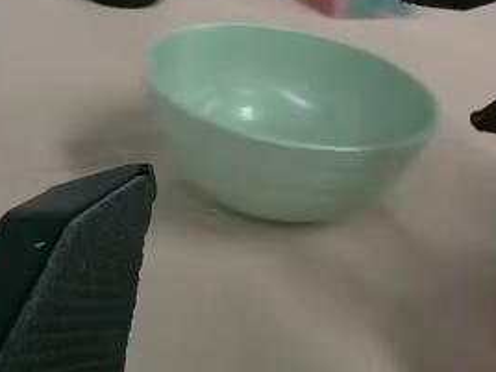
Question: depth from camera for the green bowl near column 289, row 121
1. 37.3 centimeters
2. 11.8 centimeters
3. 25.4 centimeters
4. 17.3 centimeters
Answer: 1. 37.3 centimeters

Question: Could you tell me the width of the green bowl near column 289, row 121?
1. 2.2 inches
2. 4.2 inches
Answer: 2. 4.2 inches

